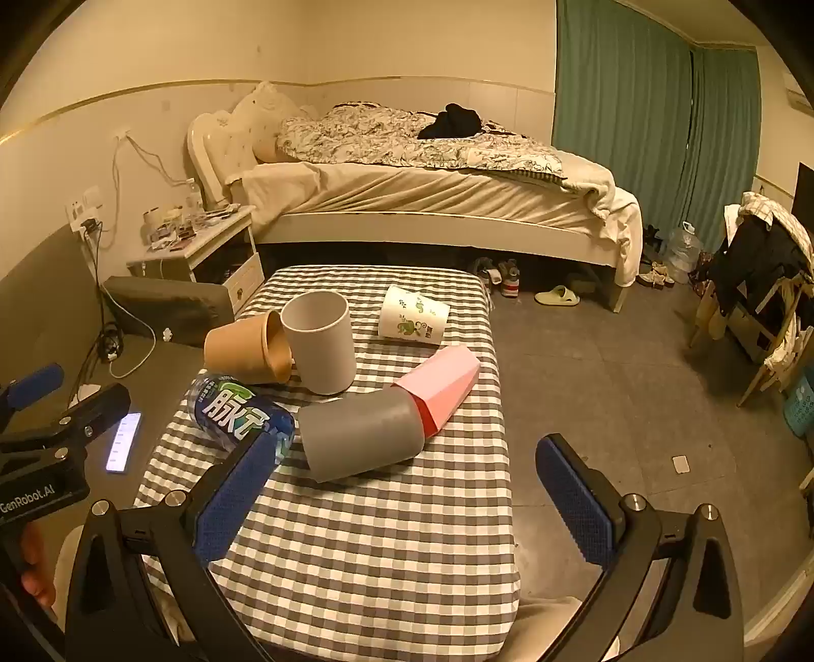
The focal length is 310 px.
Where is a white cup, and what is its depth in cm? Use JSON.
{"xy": [315, 318], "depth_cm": 33.9}
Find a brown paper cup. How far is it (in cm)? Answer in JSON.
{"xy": [250, 350], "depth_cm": 30.7}
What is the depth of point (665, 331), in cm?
126.3
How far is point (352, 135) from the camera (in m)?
1.405
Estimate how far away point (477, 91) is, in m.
1.891
